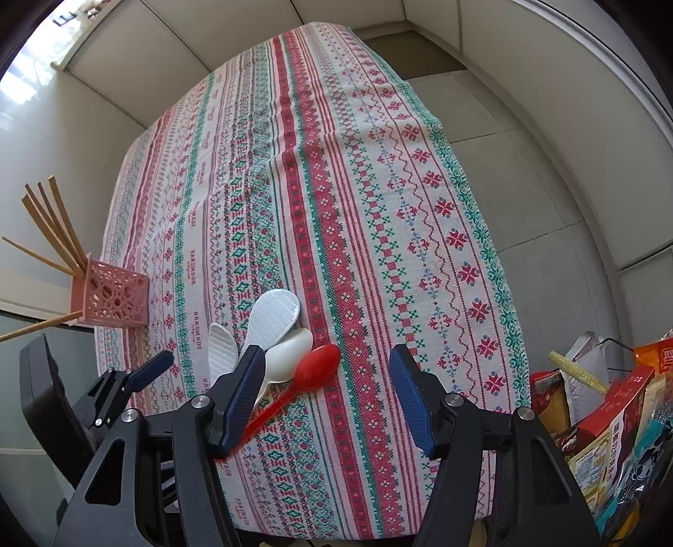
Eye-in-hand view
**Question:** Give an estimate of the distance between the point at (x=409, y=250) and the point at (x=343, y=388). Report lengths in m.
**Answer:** 0.121 metres

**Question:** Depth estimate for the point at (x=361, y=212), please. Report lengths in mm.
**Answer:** 215 millimetres

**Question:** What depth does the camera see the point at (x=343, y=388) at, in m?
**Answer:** 0.194 metres

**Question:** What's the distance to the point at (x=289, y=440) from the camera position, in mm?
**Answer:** 197 millimetres

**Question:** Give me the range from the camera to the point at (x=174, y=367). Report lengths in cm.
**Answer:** 25.1 centimetres

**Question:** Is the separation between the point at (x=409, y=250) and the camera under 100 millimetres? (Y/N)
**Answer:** N

